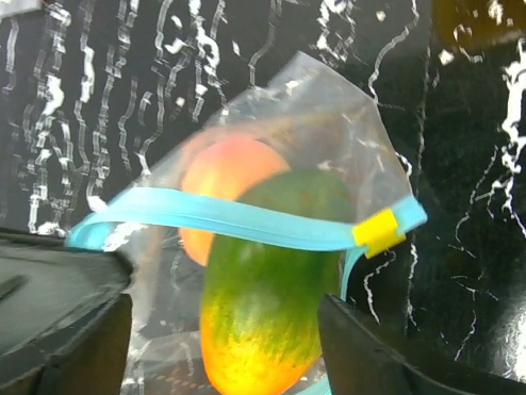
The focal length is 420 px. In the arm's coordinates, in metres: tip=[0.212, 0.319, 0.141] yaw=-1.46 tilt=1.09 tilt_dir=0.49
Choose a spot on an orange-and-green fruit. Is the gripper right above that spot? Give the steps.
Orange-and-green fruit: pixel (263, 290)
Going straight down, the gripper lands at: (263, 303)
Error right in the picture ~ 0.000 m
Error up in the picture ~ 0.006 m
Picture right, in the arm's axes = (cos(yaw), sin(yaw)) = (cos(-1.46), sin(-1.46)) = (0.111, -0.994)
Picture up, in the arm's axes = (-sin(yaw), cos(yaw)) = (0.994, 0.111)
Move = error right * picture right + error up * picture up = 0.000 * (0.111, -0.994) + 0.006 * (0.994, 0.111) = (0.006, 0.001) m
Target = tip + move = (0.212, 0.319) + (0.006, 0.001) = (0.218, 0.320) m
Length of the move = sqrt(0.006**2 + 0.001**2) = 0.006 m
Lined up (within 0.02 m)? 0.006 < 0.02, so yes
